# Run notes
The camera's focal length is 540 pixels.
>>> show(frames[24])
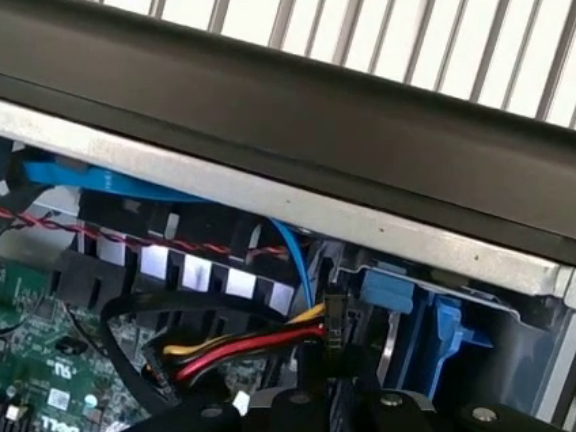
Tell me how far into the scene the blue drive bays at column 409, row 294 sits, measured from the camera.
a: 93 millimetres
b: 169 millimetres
b
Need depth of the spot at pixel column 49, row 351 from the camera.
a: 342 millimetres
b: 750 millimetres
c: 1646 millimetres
a
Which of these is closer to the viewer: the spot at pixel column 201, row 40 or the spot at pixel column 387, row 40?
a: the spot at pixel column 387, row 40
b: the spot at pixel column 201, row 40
b
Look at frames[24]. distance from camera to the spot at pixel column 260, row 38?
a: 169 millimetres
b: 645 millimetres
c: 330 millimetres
c
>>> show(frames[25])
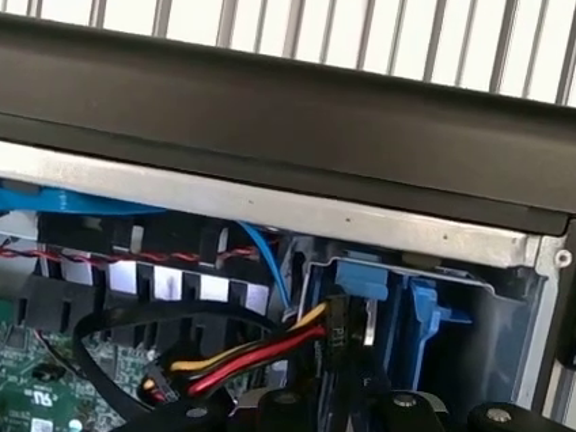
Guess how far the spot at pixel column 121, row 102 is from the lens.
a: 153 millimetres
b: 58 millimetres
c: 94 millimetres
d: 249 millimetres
a
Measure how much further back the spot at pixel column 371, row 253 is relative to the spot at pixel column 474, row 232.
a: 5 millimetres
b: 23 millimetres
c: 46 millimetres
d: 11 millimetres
b
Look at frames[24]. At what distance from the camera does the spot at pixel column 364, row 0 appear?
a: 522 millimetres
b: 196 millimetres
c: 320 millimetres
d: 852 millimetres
c
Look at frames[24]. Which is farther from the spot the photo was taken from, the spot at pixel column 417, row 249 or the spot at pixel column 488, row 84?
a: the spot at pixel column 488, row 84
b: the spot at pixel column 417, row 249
a
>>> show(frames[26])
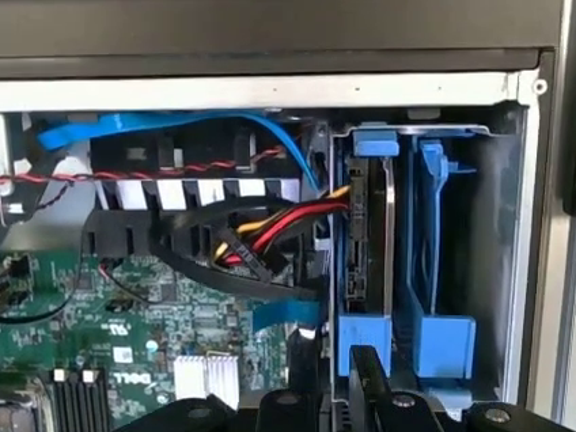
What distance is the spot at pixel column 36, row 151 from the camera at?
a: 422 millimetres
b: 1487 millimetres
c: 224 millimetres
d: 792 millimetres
c
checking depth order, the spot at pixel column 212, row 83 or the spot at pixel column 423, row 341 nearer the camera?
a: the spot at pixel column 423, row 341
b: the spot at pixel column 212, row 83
b
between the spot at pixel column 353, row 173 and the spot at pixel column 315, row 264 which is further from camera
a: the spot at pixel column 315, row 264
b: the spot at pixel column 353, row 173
a
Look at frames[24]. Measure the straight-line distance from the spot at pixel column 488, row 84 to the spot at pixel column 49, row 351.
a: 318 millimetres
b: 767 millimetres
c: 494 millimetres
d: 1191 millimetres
a
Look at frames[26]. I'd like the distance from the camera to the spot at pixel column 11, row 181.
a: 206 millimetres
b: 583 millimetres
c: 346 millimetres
a
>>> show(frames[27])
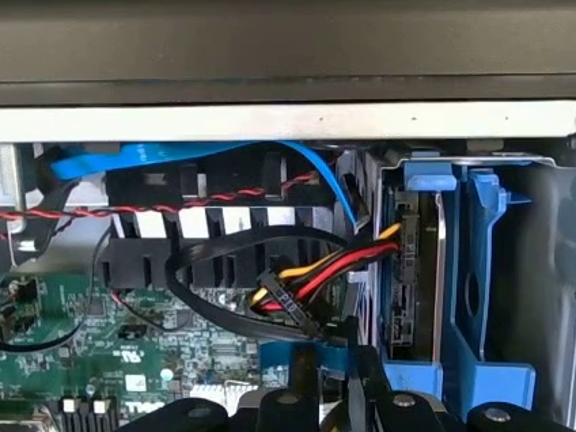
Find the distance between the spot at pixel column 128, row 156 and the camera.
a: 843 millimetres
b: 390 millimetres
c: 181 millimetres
c
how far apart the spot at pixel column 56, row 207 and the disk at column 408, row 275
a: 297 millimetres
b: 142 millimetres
b
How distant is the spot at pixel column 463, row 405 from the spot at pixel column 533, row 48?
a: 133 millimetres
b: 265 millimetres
a
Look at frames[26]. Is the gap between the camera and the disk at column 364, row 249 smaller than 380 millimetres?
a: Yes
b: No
a
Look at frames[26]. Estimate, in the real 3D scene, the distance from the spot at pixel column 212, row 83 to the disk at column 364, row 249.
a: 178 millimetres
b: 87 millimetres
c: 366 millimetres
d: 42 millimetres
b
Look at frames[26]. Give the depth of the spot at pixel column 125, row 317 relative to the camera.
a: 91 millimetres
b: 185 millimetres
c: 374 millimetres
c
